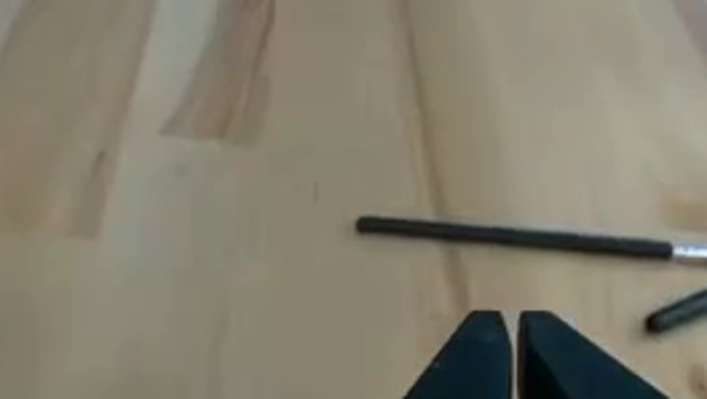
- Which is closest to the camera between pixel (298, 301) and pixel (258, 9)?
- pixel (298, 301)
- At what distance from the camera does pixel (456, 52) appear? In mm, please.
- ~350 millimeters
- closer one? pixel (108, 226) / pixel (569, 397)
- pixel (569, 397)
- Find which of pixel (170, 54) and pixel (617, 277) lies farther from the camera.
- pixel (170, 54)
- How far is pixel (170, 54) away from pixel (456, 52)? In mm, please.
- ~112 millimeters
